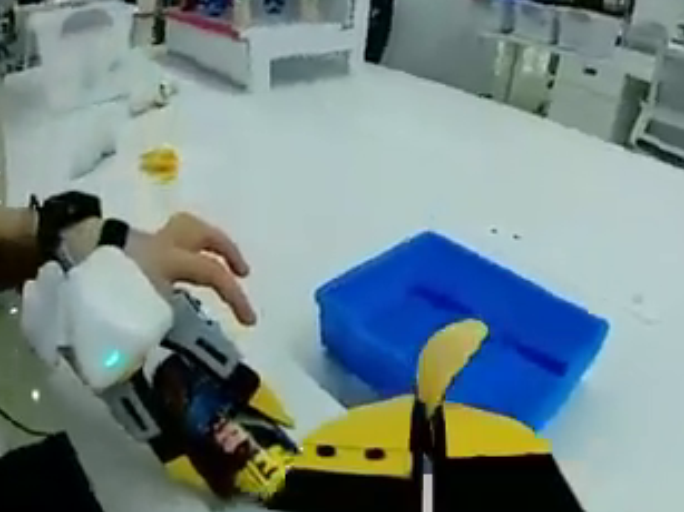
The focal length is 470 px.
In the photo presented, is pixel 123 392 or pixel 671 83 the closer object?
pixel 123 392

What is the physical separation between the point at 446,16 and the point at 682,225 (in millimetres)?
2646

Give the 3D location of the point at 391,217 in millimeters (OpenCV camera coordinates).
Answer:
(72, -57, 690)

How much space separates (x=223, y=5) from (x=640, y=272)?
1256 mm

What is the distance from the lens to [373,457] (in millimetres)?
83

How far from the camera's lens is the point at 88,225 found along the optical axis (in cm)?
30.9

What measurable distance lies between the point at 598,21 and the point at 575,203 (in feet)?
6.835

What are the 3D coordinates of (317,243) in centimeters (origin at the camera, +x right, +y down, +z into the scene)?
(-3.3, -1.6, 62.8)

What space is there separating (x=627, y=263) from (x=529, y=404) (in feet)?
1.062

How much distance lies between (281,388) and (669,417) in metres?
0.384

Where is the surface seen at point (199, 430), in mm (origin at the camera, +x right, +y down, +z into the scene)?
(-109, 131, 322)

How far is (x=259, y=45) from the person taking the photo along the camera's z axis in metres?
1.105

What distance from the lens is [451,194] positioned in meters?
0.758

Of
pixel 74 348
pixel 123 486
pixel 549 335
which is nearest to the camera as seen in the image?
pixel 74 348

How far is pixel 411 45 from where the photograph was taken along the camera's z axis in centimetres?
282.6

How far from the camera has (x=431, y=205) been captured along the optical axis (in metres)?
0.723

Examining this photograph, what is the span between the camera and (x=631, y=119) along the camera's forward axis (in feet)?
6.955

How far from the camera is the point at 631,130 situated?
2153 mm

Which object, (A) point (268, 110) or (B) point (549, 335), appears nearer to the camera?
(B) point (549, 335)

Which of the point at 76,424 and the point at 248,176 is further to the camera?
the point at 248,176

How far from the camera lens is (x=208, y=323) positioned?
1.047ft

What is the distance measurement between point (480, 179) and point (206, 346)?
24.85 inches

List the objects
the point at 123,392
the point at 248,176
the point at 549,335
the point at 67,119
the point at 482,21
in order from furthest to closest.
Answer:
the point at 482,21, the point at 67,119, the point at 248,176, the point at 549,335, the point at 123,392
